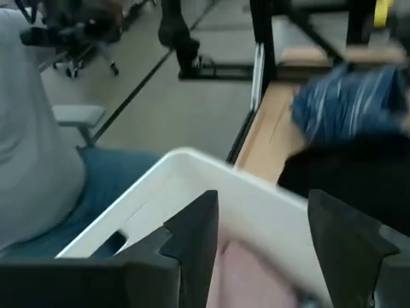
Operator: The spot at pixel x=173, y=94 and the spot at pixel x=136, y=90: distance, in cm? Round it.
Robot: Looks like 43cm.
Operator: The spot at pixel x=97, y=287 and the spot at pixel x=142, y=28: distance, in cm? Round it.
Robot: Looks like 417cm.
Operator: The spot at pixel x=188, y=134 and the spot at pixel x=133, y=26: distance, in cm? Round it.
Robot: Looks like 260cm.
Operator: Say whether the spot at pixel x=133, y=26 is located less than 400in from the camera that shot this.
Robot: Yes.
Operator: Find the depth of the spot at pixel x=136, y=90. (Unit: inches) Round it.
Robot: Depth: 107in.
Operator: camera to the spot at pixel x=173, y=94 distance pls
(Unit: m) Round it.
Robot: About 2.50m.
